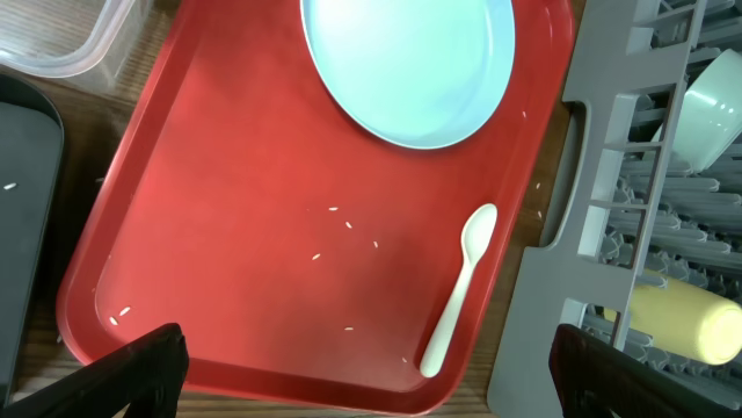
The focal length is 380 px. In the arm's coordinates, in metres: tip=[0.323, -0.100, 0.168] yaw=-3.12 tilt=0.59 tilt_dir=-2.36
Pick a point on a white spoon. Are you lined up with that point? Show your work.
White spoon: at (480, 224)
Where the gripper would land: (254, 244)
Gap right in the image ≈ 0.191 m
Gap up in the image ≈ 0.007 m
Image right, in the arm's axes = (cos(yaw), sin(yaw)) = (cos(-3.12), sin(-3.12)) = (-1.000, -0.022)
Image up, in the arm's axes = (-sin(yaw), cos(yaw)) = (0.022, -1.000)
Move = gap right × image right + gap up × image up = 0.191 × (-1.000, -0.022) + 0.007 × (0.022, -1.000) = (-0.191, -0.011) m
New position = tip + move = (0.323, -0.100) + (-0.191, -0.011) = (0.132, -0.111) m
Distance to move = √((-0.191)² + (-0.011)²) = 0.191 m
Lined up (within 0.02 m)? 0.191 ≥ 0.02, so no
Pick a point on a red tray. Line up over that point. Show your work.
Red tray: at (246, 156)
Where the gripper would land: (254, 244)
Gap right in the image ≈ -0.005 m
Gap up in the image ≈ 0.058 m
Image right, in the arm's axes = (cos(yaw), sin(yaw)) = (cos(-3.12), sin(-3.12)) = (-1.000, -0.022)
Image up, in the arm's axes = (-sin(yaw), cos(yaw)) = (0.022, -1.000)
Move = gap right × image right + gap up × image up = -0.005 × (-1.000, -0.022) + 0.058 × (0.022, -1.000) = (0.006, -0.058) m
New position = tip + move = (0.323, -0.100) + (0.006, -0.058) = (0.329, -0.158) m
Distance to move = √(0.006² + (-0.058)²) = 0.058 m
Lined up already (within 0.02 m)? 0.058 ≥ 0.02, so no
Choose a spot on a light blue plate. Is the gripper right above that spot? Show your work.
Light blue plate: at (413, 56)
Where the gripper would land: (254, 244)
Gap right in the image ≈ 0.121 m
Gap up in the image ≈ 0.142 m
Image right, in the arm's axes = (cos(yaw), sin(yaw)) = (cos(-3.12), sin(-3.12)) = (-1.000, -0.022)
Image up, in the arm's axes = (-sin(yaw), cos(yaw)) = (0.022, -1.000)
Move = gap right × image right + gap up × image up = 0.121 × (-1.000, -0.022) + 0.142 × (0.022, -1.000) = (-0.118, -0.145) m
New position = tip + move = (0.323, -0.100) + (-0.118, -0.145) = (0.205, -0.245) m
Distance to move = √((-0.118)² + (-0.145)²) = 0.187 m
Lined up (within 0.02 m)? 0.187 ≥ 0.02, so no
